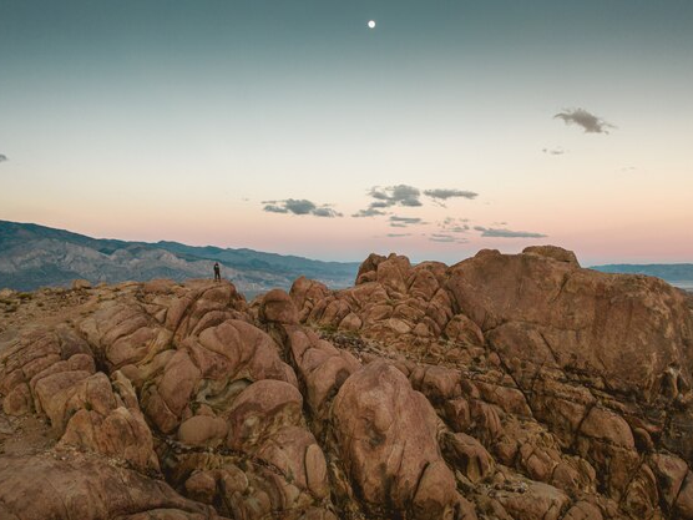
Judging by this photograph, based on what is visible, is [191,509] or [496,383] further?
[496,383]

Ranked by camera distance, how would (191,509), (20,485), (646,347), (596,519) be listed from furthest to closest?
1. (646,347)
2. (596,519)
3. (191,509)
4. (20,485)

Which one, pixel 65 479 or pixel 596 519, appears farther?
pixel 596 519

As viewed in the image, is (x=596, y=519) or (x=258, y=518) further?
(x=596, y=519)

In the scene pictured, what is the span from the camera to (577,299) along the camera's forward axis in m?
41.7

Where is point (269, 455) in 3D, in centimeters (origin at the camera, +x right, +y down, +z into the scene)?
(-559, 1424, 2666)

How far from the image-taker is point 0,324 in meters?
33.1

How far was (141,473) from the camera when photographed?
21138mm

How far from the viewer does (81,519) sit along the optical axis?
1697 cm

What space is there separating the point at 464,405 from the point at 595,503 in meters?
12.6

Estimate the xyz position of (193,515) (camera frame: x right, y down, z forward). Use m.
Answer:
(-8.15, 13.65, 19.46)

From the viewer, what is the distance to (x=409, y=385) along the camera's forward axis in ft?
103

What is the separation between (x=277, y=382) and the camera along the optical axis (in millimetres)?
30101

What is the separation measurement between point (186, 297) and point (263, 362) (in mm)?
9560

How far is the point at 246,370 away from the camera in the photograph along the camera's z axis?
104 feet

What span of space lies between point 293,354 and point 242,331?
19.2 ft

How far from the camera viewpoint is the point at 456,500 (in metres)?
27.4

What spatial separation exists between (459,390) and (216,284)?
2708 cm

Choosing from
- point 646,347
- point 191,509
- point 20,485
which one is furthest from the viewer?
point 646,347

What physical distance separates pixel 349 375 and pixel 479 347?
780 inches

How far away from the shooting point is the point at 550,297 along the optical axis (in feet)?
142

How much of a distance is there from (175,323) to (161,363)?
3818mm

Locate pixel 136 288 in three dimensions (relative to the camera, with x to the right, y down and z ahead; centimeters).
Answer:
(-2500, 348, 4328)
